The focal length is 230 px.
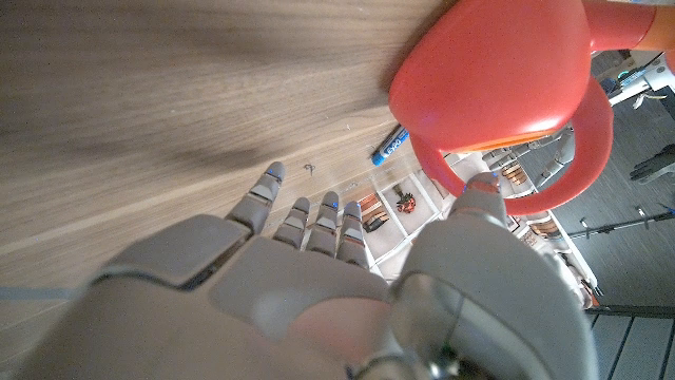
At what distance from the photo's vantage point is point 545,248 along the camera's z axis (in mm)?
1090

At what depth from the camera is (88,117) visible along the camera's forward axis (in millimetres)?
98

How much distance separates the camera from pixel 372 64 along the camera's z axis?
16.8cm

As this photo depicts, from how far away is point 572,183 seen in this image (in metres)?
0.17

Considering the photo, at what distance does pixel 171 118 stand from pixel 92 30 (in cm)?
4.7

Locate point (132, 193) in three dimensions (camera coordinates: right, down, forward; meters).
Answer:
(-0.139, -0.003, 0.156)

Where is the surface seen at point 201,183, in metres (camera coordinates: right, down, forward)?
(-0.112, -0.011, 0.189)

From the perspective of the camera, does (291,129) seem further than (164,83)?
Yes

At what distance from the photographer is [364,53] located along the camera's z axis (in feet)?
0.50

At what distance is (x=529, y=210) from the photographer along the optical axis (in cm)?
18.0

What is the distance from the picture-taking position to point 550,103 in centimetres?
15.0

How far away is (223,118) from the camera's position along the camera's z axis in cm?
13.9

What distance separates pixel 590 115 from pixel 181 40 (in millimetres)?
245

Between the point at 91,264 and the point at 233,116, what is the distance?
0.21 metres

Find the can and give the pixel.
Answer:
(496, 69)

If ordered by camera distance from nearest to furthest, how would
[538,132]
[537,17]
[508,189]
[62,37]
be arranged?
[62,37], [537,17], [538,132], [508,189]

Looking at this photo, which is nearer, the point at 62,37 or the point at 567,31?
the point at 62,37

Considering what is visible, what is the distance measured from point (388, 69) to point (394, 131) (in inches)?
6.24
